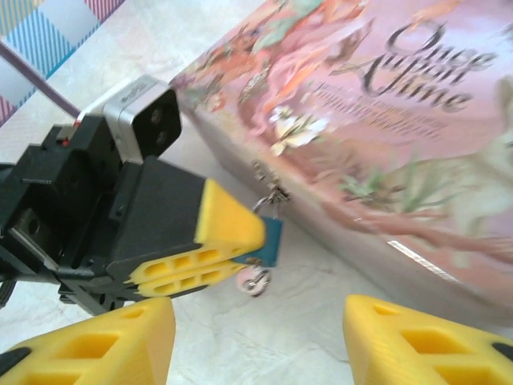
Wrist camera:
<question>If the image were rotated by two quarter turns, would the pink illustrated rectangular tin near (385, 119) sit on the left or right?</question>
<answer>Left</answer>
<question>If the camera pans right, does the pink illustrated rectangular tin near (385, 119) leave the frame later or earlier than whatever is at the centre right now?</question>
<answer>Later</answer>
